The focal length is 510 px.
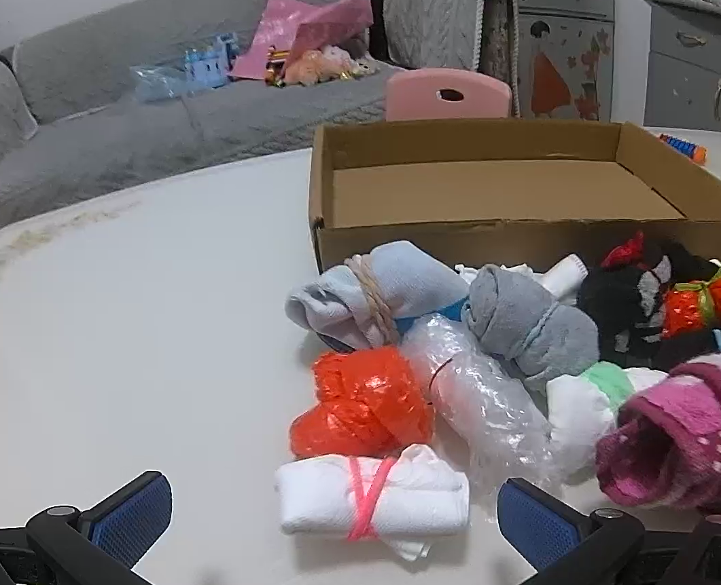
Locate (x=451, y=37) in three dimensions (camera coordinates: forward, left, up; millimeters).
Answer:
(1091, -216, 610)

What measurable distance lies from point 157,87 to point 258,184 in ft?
3.295

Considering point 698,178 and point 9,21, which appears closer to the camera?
point 698,178

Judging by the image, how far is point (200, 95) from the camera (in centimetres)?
126.5

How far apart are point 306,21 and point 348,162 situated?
947 millimetres

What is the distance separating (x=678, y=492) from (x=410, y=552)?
98 mm

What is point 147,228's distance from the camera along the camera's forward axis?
0.429 metres

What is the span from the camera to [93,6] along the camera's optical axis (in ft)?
4.414

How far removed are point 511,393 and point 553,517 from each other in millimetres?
88

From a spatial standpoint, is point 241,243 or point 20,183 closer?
point 241,243

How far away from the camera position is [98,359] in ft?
0.919

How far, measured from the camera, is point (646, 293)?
0.215m

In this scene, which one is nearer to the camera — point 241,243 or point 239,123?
point 241,243

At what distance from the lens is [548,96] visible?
4.705ft

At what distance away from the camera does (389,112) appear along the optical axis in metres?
1.021

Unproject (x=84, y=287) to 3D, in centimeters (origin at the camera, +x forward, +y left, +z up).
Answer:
(35.7, 21.3, 1.0)

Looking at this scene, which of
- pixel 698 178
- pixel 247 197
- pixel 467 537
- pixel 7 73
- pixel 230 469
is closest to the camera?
pixel 467 537

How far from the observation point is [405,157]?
19.05 inches

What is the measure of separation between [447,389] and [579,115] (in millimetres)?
1594

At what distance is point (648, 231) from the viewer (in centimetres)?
27.9

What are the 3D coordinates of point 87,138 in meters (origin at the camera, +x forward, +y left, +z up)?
(1.134, 0.685, 0.420)

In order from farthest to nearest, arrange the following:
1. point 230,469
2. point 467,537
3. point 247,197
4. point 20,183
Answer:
point 20,183 > point 247,197 > point 230,469 > point 467,537

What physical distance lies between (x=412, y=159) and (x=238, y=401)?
324 millimetres
